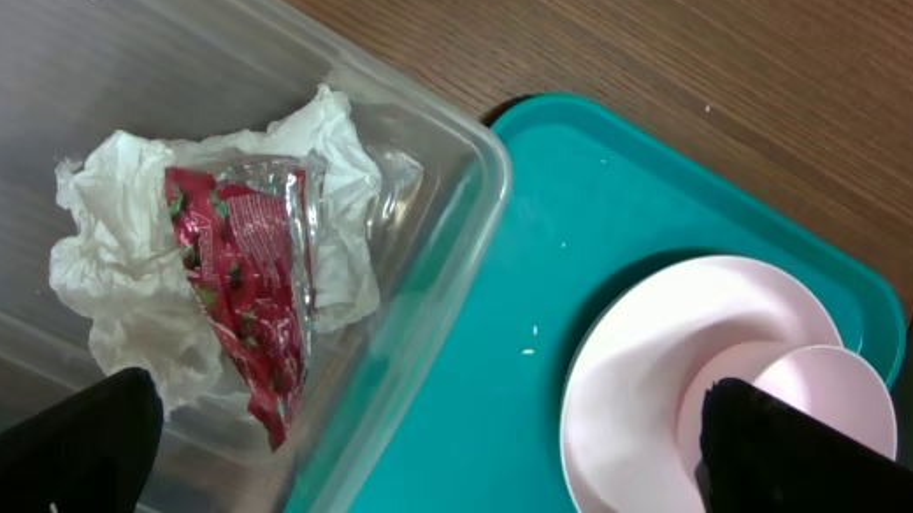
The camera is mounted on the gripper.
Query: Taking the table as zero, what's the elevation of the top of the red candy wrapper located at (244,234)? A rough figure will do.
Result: Approx. 6 centimeters
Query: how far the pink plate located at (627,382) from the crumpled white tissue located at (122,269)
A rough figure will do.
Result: Approx. 27 centimeters
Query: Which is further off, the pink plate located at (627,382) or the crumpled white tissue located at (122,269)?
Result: The pink plate
